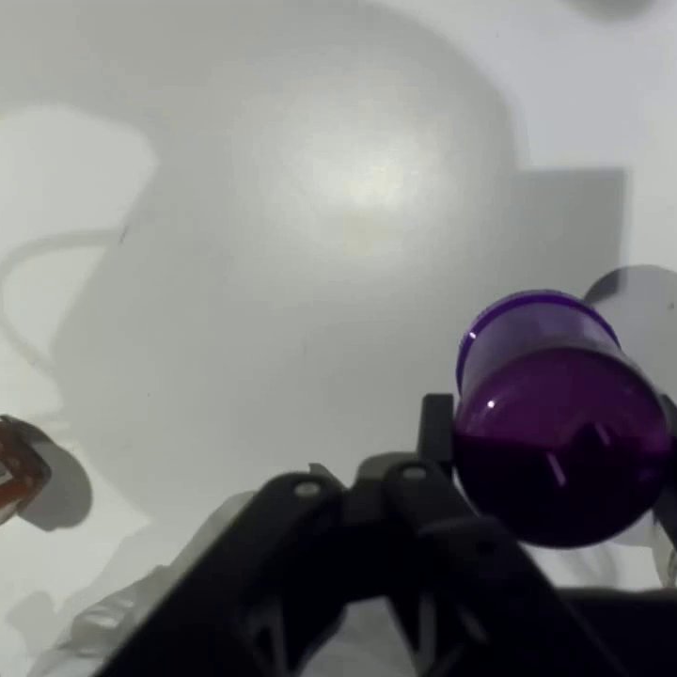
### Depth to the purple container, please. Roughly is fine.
around 136 millimeters

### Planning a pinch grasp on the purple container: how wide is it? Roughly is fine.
around 42 millimeters

